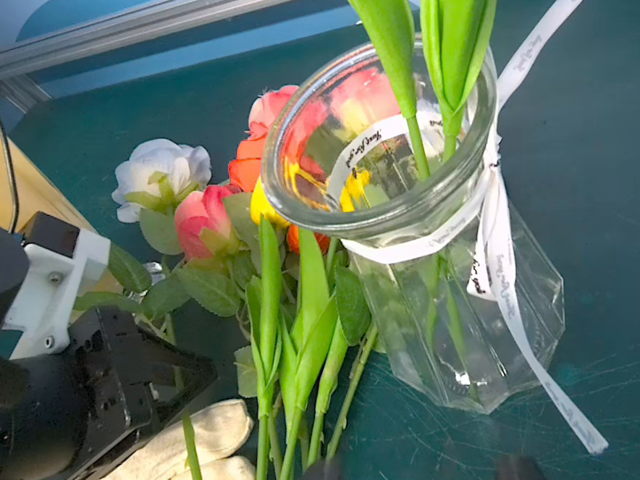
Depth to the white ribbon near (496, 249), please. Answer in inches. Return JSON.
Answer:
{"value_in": 7.7}
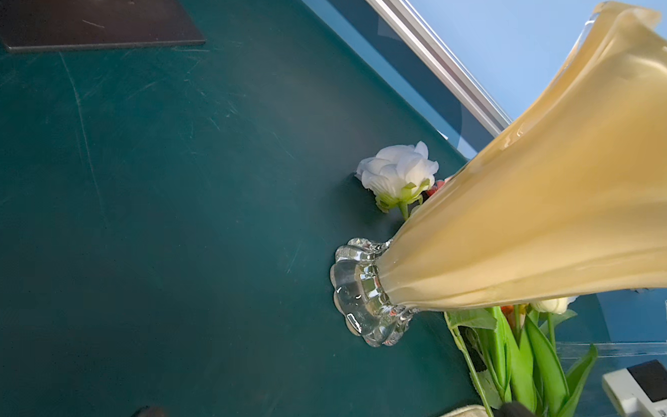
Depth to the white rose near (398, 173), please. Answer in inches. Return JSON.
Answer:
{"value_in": 12.0}
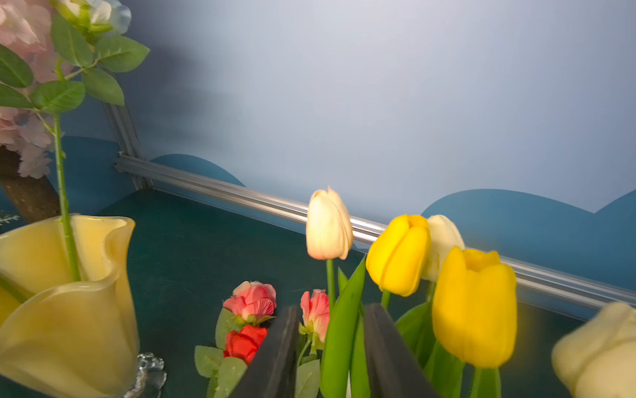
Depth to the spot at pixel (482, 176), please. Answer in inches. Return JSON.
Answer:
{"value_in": 15.4}
